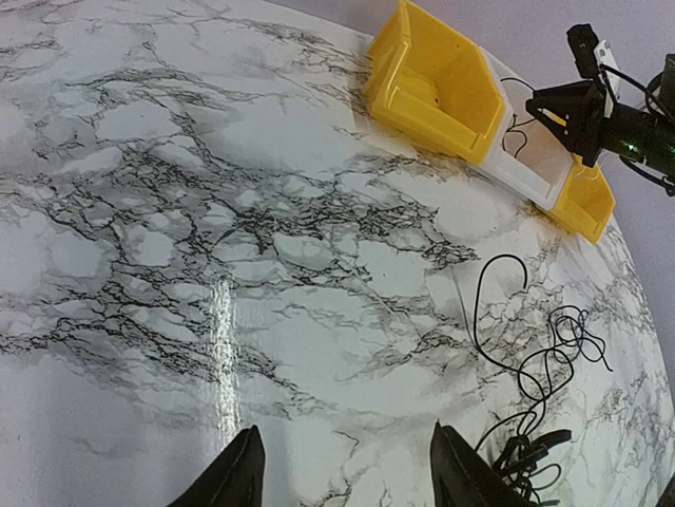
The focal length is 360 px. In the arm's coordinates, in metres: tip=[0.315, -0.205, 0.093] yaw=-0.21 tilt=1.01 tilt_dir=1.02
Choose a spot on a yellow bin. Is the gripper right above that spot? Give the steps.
Yellow bin: at (429, 87)
Spot straight below the gripper: (267, 439)
Gap right in the image: about 0.163 m
Gap up in the image: about 0.383 m
Image right, in the arm's axes = (cos(yaw), sin(yaw)) = (cos(-0.21), sin(-0.21)) = (0.978, -0.208)
Image up, in the arm's axes = (-sin(yaw), cos(yaw)) = (0.208, 0.978)
Move = gap right * image right + gap up * image up = 0.163 * (0.978, -0.208) + 0.383 * (0.208, 0.978) = (0.239, 0.341) m
Target = tip + move = (0.315, -0.205) + (0.239, 0.341) = (0.554, 0.136) m
Length of the move = sqrt(0.239^2 + 0.341^2) = 0.416 m
Lined up (within 0.02 m)? 0.416 >= 0.02, so no
